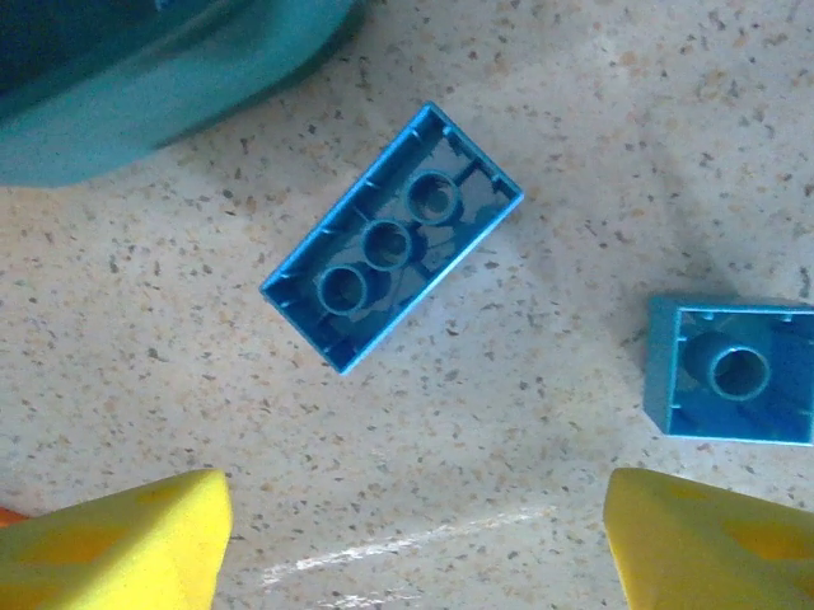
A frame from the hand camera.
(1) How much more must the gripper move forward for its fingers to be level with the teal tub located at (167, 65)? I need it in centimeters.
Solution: ~3.0 centimeters.
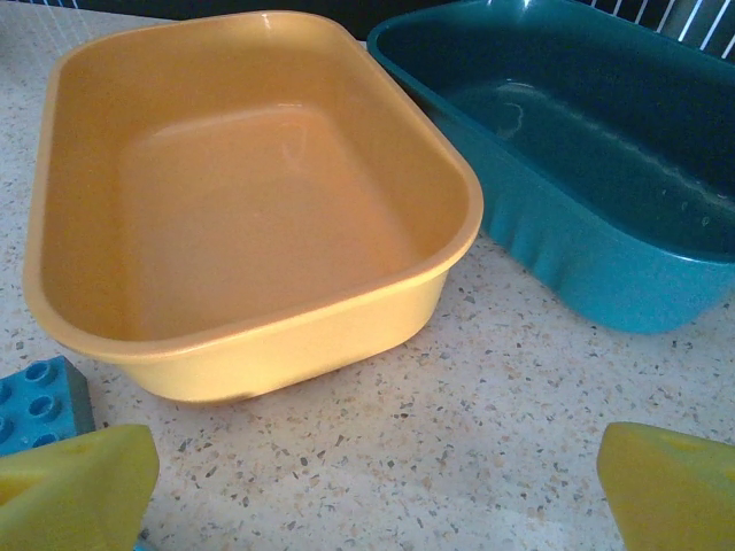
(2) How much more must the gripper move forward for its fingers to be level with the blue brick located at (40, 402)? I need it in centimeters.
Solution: ~5.9 centimeters.
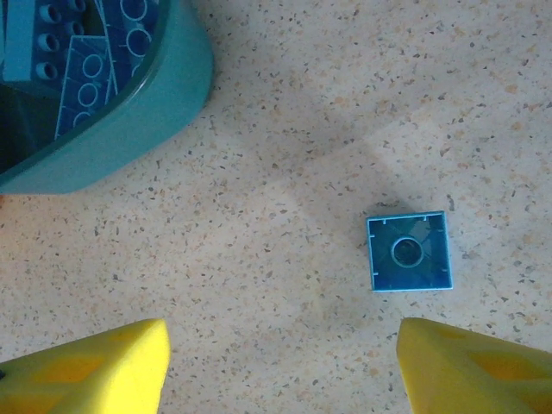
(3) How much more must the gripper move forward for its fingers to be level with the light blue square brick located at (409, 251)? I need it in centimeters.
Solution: ~5.3 centimeters.
